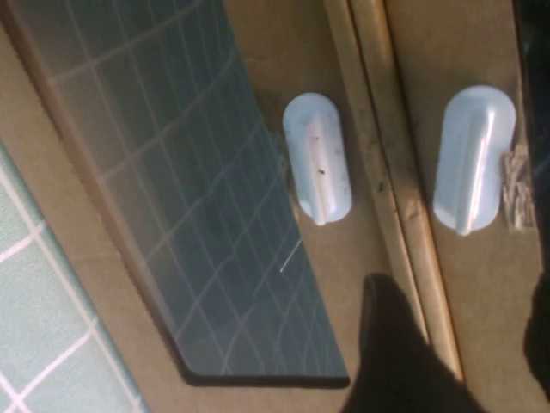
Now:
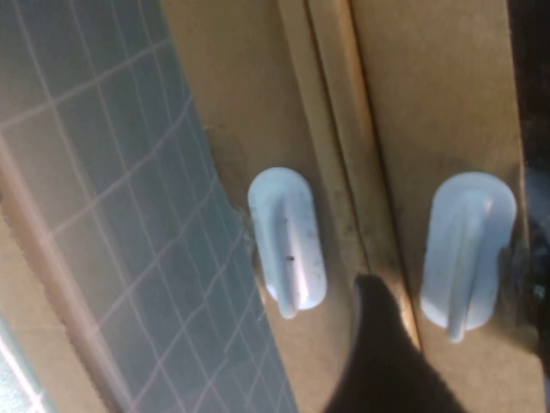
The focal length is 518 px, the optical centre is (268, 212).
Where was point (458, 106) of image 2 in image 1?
[460, 30]
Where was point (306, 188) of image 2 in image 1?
[334, 110]
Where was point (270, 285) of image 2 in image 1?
[302, 200]
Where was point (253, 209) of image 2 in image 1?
[287, 132]
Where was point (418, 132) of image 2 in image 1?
[426, 55]
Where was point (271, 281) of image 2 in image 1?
[303, 196]
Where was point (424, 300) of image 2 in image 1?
[436, 205]
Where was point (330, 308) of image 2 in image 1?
[355, 220]
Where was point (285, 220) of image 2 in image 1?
[315, 141]
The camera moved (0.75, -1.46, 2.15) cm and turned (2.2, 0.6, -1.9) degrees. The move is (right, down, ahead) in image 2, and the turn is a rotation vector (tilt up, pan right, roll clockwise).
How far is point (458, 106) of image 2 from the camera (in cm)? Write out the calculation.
Same point in image 1: (460, 30)
Lens distortion: small
Corrected for the turn = (460, 30) rotated by (-2.2, -0.6, 1.9) degrees = (457, 59)
Disparity in y = 59 - 106 = -47 px
Pixels from centre = 59 - 212 = -153 px
Depth = (focal length × move down - pixels from centre × move ahead) / disparity = (518 × (-1.46) - (-153) × 2.15) / (-47) = (-756.28 - (-328.95)) / (-47) = -427.33 / (-47) = 9.1 cm
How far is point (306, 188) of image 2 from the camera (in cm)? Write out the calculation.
Same point in image 1: (334, 110)
Lens distortion: small
Corrected for the turn = (334, 110) rotated by (-2.2, -0.6, 1.9) degrees = (331, 133)
Disparity in y = 133 - 188 = -55 px
Pixels from centre = 133 - 212 = -79 px
Depth = (focal length × move down - pixels from centre × move ahead) / disparity = (518 × (-1.46) - (-79) × 2.15) / (-55) = (-756.28 - (-169.85)) / (-55) = -586.43 / (-55) = 10.7 cm
